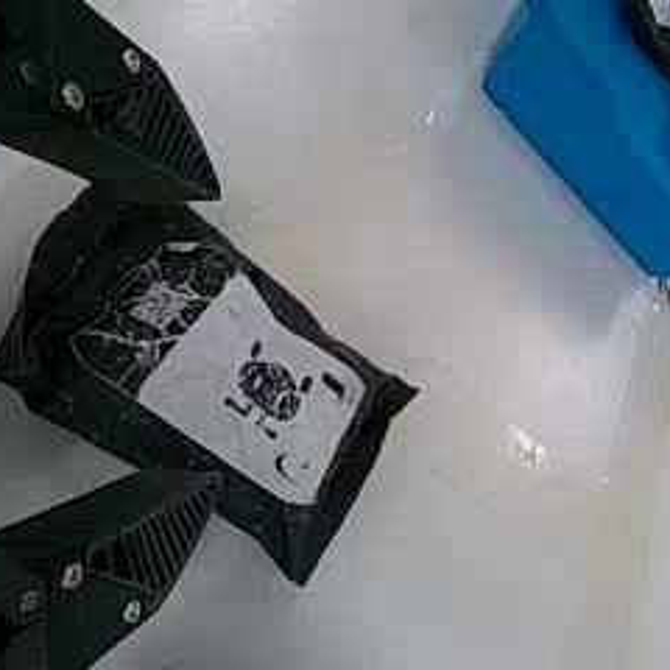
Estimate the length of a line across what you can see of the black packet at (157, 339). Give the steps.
Actual span: about 12.9 cm
Edges: (31, 258), (367, 474)
Span in pixels = sqrt((367 - 31)^2 + (474 - 258)^2) = 399 px
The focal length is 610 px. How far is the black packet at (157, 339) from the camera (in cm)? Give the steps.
Distance = focal length * actual span / span in pixels = 610 * 12.9 / 399 = 19.7 cm
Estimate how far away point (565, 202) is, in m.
0.385
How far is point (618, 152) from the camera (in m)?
0.341
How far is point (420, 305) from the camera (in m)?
0.293
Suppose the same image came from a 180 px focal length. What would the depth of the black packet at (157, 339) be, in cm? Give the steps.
Distance = focal length * actual span / span in pixels = 180 * 12.9 / 399 = 5.8 cm
